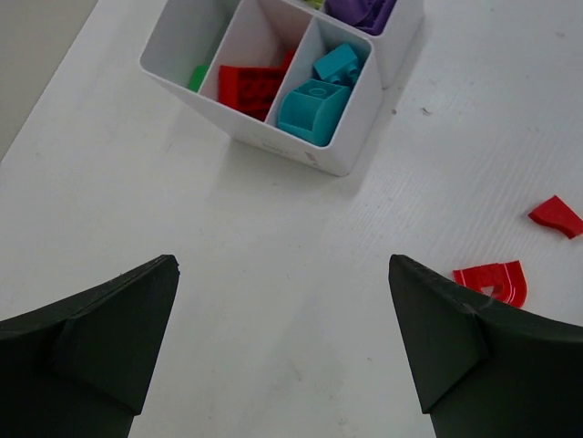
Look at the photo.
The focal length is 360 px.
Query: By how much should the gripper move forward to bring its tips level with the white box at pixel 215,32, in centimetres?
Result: Roughly 24.5 centimetres
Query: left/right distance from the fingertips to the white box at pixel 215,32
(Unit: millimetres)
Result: Left by 62 millimetres
